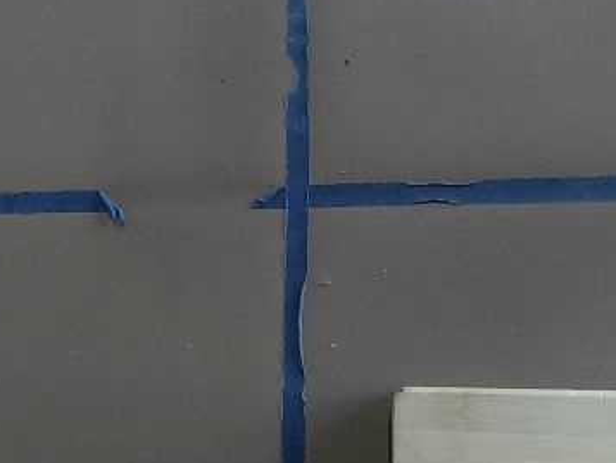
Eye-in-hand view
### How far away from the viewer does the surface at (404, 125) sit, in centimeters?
I'd say 34.3 centimeters.

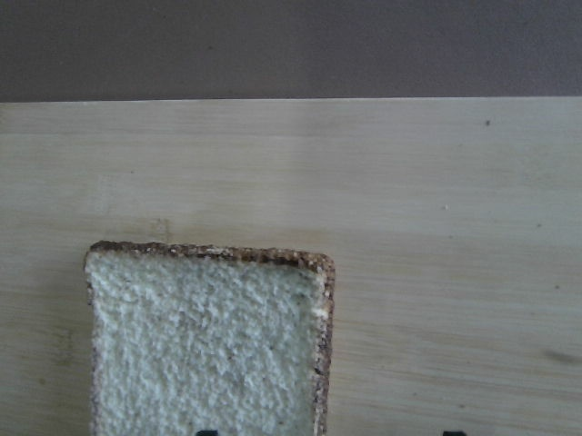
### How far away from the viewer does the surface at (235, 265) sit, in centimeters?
I'd say 17.6 centimeters.

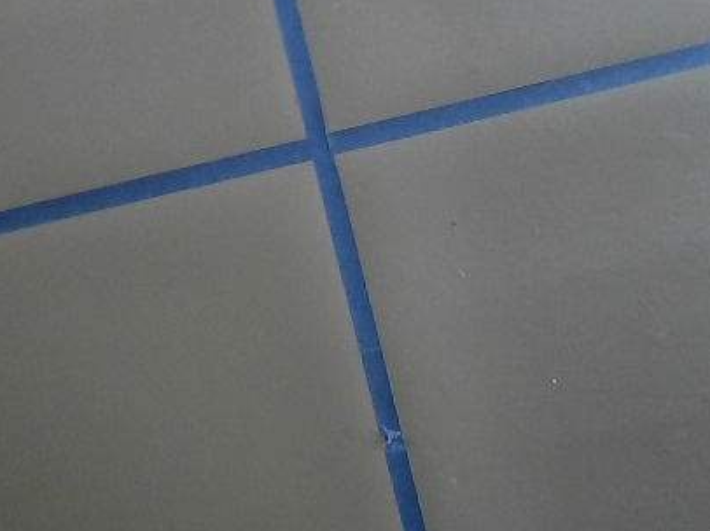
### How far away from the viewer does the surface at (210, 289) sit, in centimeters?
I'd say 36.4 centimeters.

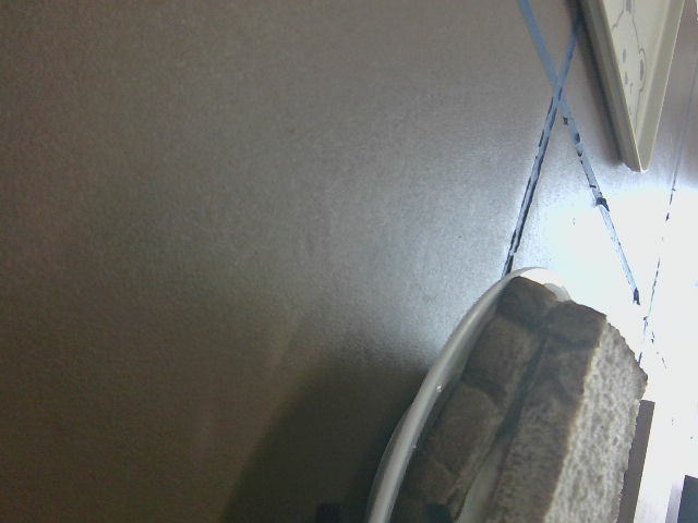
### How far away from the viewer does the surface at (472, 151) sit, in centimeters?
I'd say 21.9 centimeters.

